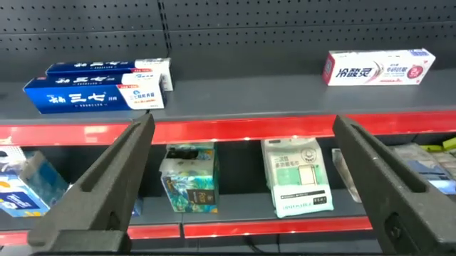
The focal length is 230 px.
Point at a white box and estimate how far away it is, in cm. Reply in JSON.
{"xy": [377, 67], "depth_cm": 43.3}
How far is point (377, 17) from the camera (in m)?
0.587
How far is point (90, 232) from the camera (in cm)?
6.4
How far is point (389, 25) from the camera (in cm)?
60.1
